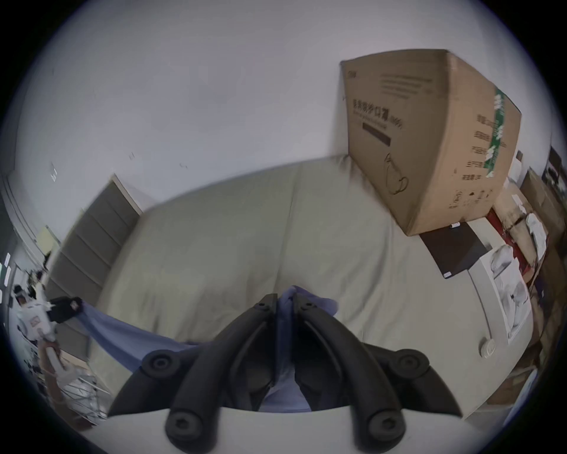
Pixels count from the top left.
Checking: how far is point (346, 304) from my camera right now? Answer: Somewhere near 34.7 cm.
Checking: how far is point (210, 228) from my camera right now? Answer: Somewhere near 63.7 cm.
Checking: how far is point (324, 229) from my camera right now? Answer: Somewhere near 51.6 cm.
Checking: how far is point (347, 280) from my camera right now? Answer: Somewhere near 38.8 cm.
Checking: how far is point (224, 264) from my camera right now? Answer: Somewhere near 49.9 cm.
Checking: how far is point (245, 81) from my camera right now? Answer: Somewhere near 55.5 cm.
